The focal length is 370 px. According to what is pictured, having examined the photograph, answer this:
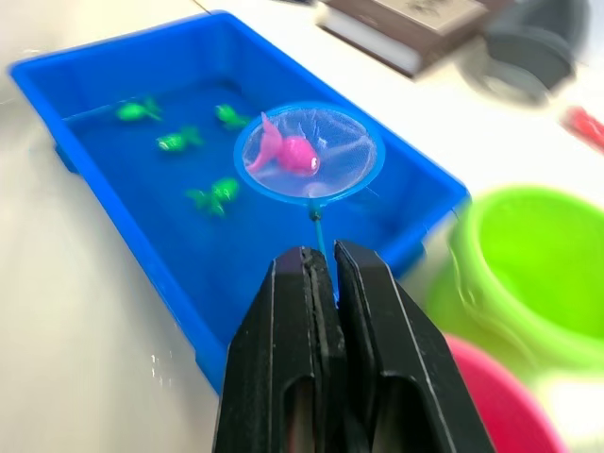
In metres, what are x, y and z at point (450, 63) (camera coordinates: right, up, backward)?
(0.191, 0.205, -0.471)

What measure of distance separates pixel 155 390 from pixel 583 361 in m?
0.22

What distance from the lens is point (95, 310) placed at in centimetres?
24.1

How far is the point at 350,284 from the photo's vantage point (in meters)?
0.07

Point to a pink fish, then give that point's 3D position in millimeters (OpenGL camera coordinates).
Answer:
(290, 153), at (-6, 36, -190)

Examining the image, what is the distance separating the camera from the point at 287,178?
7.25 inches

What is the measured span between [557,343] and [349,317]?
0.15m

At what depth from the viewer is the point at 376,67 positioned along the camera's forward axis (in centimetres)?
46.0

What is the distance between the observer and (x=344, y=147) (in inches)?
7.53

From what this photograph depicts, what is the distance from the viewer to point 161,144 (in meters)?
0.32

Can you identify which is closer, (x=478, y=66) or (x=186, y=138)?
(x=186, y=138)

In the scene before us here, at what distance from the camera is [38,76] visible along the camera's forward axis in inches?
11.43

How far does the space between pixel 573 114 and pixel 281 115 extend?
1.335 ft

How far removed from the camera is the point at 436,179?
0.815ft

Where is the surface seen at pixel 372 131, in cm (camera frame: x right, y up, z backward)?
(3.6, 4.7, -18.9)

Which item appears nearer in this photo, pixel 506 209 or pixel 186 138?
pixel 506 209

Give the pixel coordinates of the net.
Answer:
[310, 153]

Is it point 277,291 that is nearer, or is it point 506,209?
point 277,291

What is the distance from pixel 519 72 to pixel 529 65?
0.01 m
